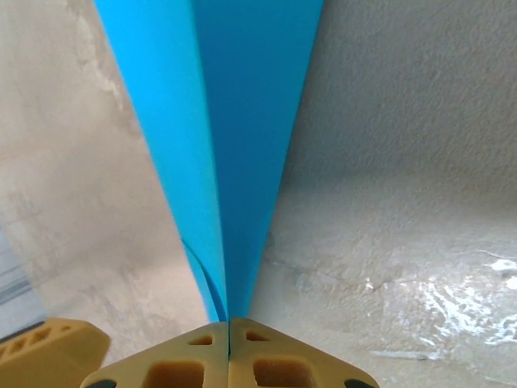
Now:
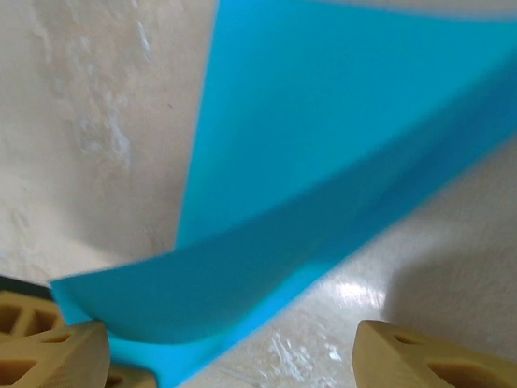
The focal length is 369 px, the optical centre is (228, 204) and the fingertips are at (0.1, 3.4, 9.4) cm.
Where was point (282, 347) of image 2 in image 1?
[442, 298]
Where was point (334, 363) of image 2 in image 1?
out of view
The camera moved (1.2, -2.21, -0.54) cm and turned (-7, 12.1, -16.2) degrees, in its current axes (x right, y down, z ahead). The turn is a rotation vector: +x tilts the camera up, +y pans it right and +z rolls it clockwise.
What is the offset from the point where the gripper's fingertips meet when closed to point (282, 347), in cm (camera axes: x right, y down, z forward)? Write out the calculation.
Match in image 1: (442, 298)
Lens distortion: small
Without the rotation = (442, 298) rotated by (7, -12.1, 16.2) degrees = (320, 285)
Shift in y = 285 - 347 = -62 px
Pixels from centre = 285 - 204 = 81 px
Depth = (focal length · move down - pixels from centre · move ahead) / shift = (369 · (-2.21) - 81 · (-0.54)) / (-62) = (-815.49 - (-43.74)) / (-62) = -771.75 / (-62) = 12.4 cm
Right of the camera = (x - centre x) · depth / focal length = (282 - 228) · 12.4 / 369 = 1.8 cm
Down from the camera = (y - centre y) · depth / focal length = (347 - 204) · 12.4 / 369 = 4.8 cm
From the fingertips = (right, down, depth) - fingertips = (1.8, 4.8, 12.4) - (0.1, 3.4, 9.4) = (1.7, 1.4, 3.0) cm
Between the fingers? no
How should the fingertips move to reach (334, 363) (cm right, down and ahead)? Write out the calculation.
Match in image 1: out of view, so can't triangulate
Estimated depth ≈ 11.3 cm
Right of the camera = (x - centre x) · depth / focal length = (334 - 228) · 11.3 / 369 = 3.2 cm
Down from the camera = (y - centre y) · depth / focal length = (363 - 204) · 11.3 / 369 = 4.9 cm
From the fingertips = (right, down, depth) - fingertips = (3.2, 4.9, 11.3) - (0.1, 3.4, 9.4) = (3.1, 1.5, 1.9) cm
Between the fingers? no
